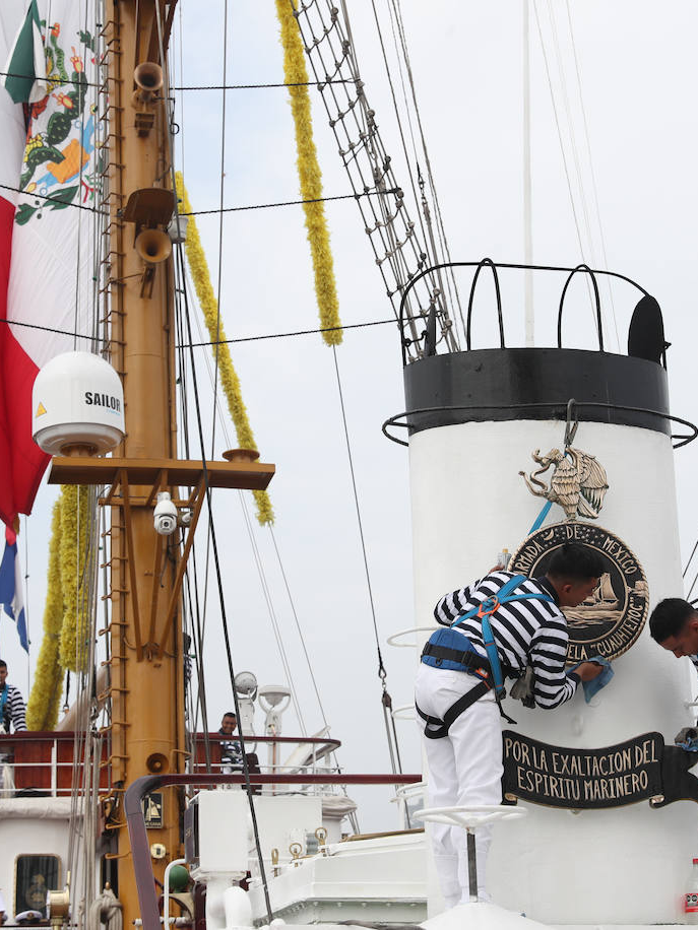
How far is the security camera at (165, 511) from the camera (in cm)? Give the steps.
Edges: (166, 491), (166, 536)
True span ≈ 34.7 cm
Span in pixels = 536 - 491 = 45 px
Focal length ≈ 1360 px
Distance from the camera = focal length × true span / span in pixels = 1360 × 34.7 / 45 = 1048.7 cm
